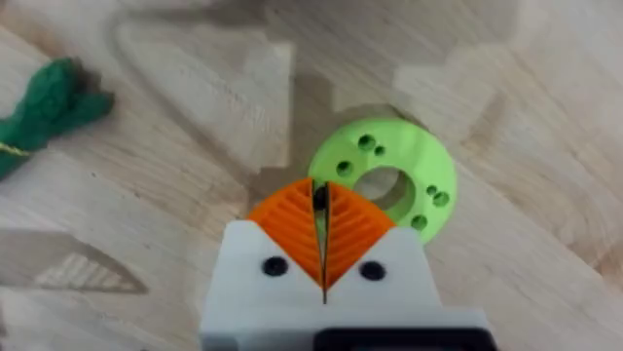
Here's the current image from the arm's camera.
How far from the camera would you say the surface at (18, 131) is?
7.1 inches.

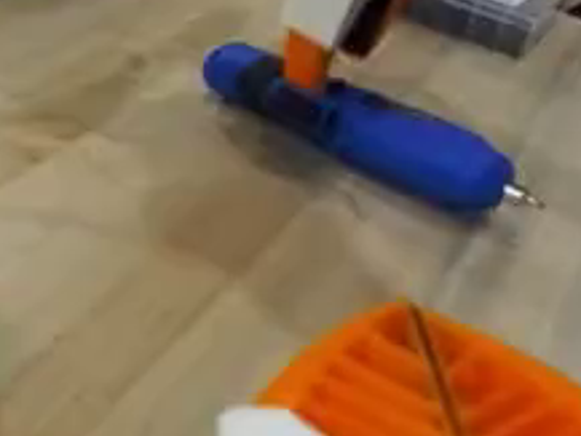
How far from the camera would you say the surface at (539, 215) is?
23.8 inches.

